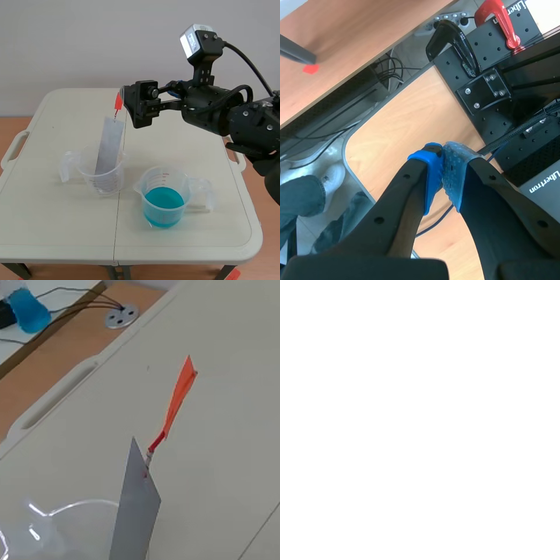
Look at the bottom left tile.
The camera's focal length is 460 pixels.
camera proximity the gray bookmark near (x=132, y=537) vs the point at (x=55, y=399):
the gray bookmark near (x=132, y=537)
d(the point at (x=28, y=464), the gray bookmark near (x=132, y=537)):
231 millimetres
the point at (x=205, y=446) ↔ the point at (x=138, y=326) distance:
199 millimetres
